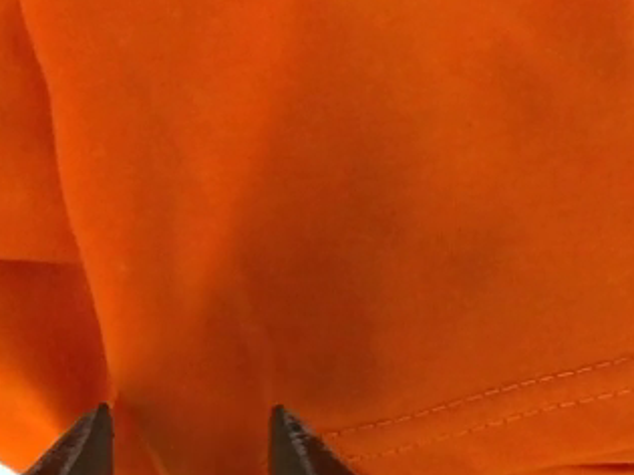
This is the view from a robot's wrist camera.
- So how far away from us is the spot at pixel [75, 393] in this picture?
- 146mm
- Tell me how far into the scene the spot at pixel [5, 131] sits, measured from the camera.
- 137mm
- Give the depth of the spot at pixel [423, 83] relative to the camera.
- 150mm
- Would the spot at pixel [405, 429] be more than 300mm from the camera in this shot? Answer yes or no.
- no
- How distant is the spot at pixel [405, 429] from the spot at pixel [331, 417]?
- 15mm
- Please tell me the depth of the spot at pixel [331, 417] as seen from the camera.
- 152mm
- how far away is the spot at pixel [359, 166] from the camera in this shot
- 149mm
